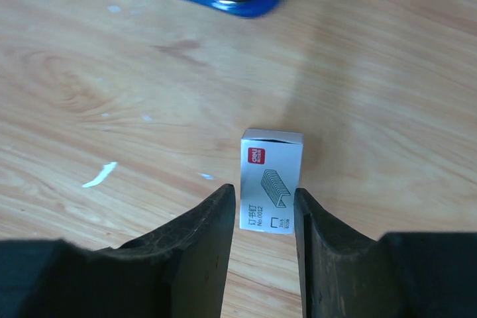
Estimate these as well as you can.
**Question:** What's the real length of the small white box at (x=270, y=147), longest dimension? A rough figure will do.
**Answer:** Roughly 5 cm at its longest.

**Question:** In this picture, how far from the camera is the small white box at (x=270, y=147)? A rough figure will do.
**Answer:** I'd say 13 cm.

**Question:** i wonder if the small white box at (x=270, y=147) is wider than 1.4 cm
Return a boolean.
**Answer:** True

